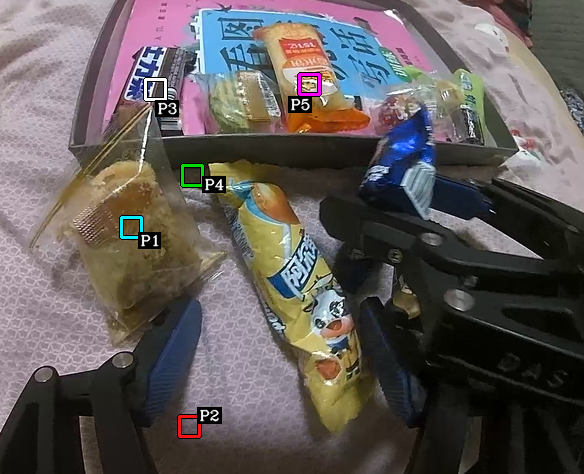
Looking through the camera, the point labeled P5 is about 0.14 m away.
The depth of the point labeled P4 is 0.12 m.
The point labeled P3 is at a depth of 0.12 m.
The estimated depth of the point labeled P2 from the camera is 0.09 m.
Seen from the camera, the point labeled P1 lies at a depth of 0.08 m.
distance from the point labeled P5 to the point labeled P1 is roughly 0.11 m
